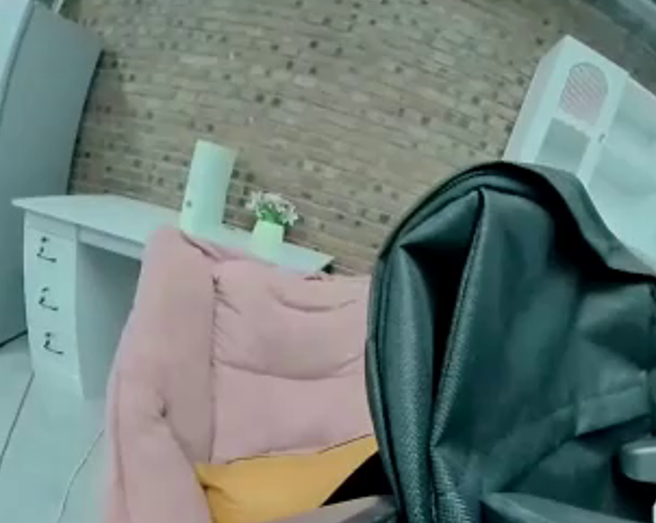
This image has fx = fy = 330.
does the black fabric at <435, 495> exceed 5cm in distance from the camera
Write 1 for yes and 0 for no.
1
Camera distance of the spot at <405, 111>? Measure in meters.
1.422m or so.
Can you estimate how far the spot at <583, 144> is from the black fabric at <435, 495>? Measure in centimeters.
Looks like 144.4cm.
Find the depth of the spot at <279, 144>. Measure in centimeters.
155.2cm.
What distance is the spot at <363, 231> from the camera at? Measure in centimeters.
Looks like 152.5cm.
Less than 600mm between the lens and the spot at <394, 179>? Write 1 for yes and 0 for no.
0
